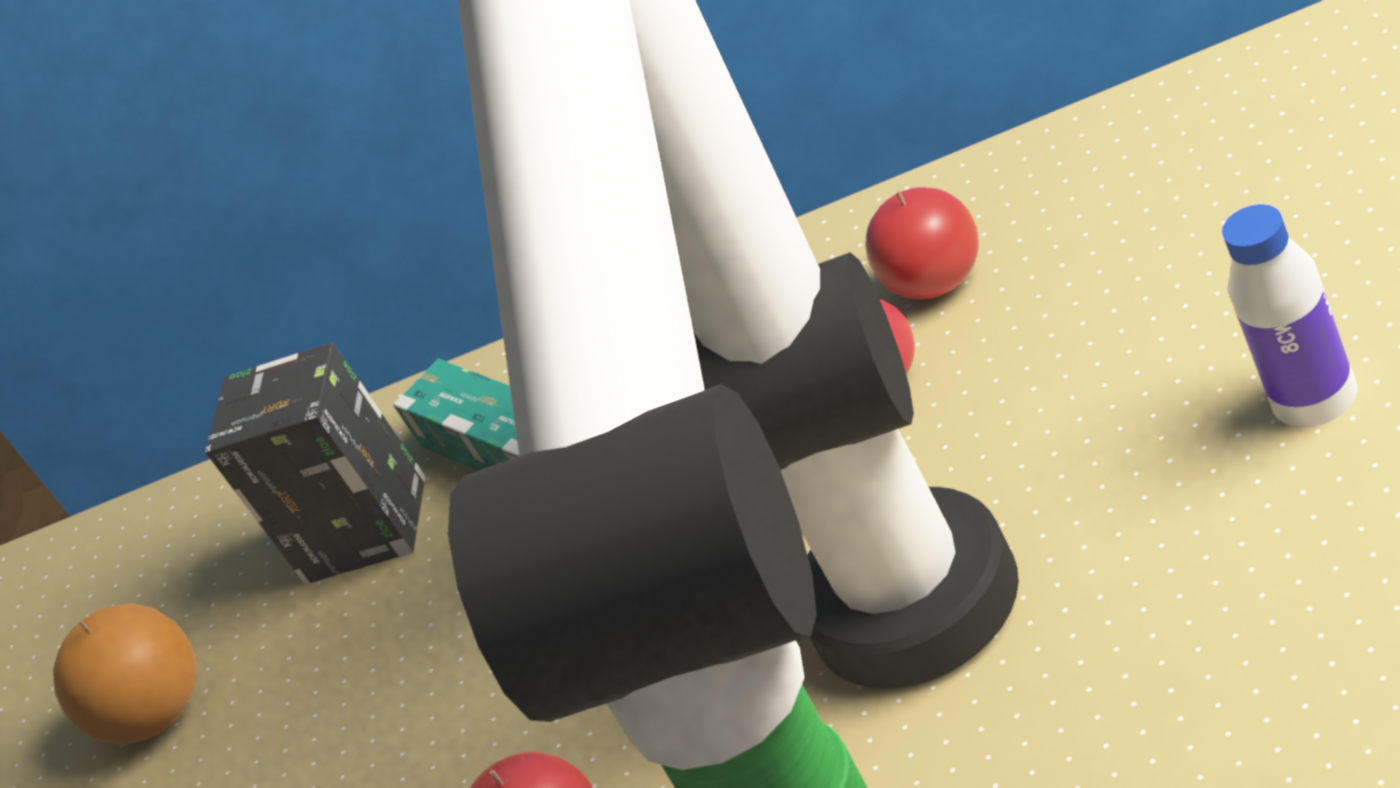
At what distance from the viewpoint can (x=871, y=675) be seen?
127.8 centimetres

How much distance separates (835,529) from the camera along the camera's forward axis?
1239 millimetres

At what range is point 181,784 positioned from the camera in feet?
4.792

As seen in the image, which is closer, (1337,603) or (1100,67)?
(1337,603)

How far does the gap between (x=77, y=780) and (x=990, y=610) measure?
0.578 meters

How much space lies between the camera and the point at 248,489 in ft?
4.898

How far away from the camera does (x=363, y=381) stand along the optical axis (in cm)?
194.2

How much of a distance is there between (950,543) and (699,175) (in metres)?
0.266

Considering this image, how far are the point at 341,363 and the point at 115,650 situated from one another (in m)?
0.212

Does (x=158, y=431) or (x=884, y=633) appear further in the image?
(x=158, y=431)

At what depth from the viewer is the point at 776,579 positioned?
2.641 feet

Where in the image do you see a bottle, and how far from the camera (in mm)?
[1286, 320], 1249 mm

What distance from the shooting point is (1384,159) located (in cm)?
142.0

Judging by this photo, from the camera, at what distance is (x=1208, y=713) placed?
119.2cm

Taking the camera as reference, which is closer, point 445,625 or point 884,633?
point 884,633

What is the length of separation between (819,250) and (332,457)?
1.085 feet

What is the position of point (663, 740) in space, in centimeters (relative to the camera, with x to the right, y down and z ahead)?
(-1.2, 11.6, 84.5)

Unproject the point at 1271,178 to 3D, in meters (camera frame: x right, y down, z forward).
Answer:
(0.327, -0.123, 1.448)
